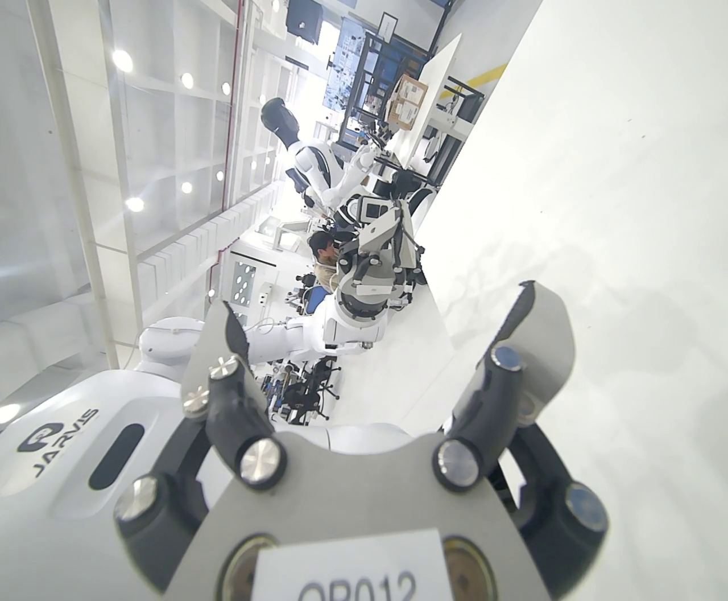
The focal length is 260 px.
Query: Report the point-to-point distance between point column 90, row 206 and point column 644, row 392. Measure in mm. Number only.
Result: 4291
Query: Is it point column 511, row 289 or point column 644, row 392 that's closer to the camera?
Result: point column 644, row 392
Query: What is the distance between the camera and point column 574, row 523? Measure in mm. Number only.
Result: 62
Query: please estimate depth for point column 95, row 434
Measure in mm. Number only.
Result: 301
Query: How far off is point column 574, row 523 from point column 95, row 434? Measure in mm. Number only.
Result: 472
Query: depth of point column 577, row 124
Measure in mm. Number only.
Result: 257
